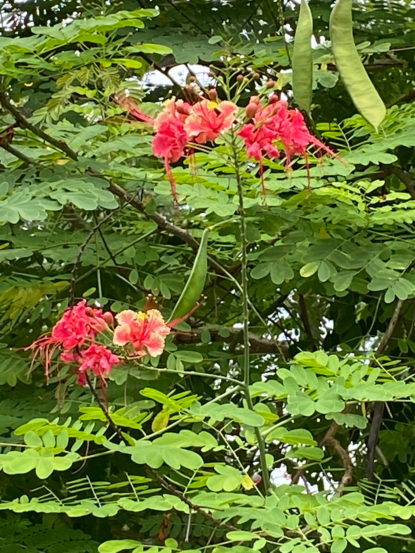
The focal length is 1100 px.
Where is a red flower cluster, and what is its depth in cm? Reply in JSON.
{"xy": [95, 324], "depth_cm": 89.7}
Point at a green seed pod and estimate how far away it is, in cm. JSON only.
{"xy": [193, 282], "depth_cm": 87.5}
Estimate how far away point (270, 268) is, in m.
1.21
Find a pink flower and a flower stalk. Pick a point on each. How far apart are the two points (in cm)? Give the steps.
Pink flower: pixel (170, 136), depth ~ 89.5 cm
Flower stalk: pixel (245, 321), depth ~ 88.5 cm
Difference in the image plane ~ 16.2 cm
Depth difference = 89.5 - 88.5 = 1.0 cm
Distance = sqrt(difference in the image plane**2 + depth difference**2) = sqrt(16.2**2 + 1.0**2) = 16.2 cm
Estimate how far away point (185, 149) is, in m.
0.91
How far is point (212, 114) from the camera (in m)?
0.86
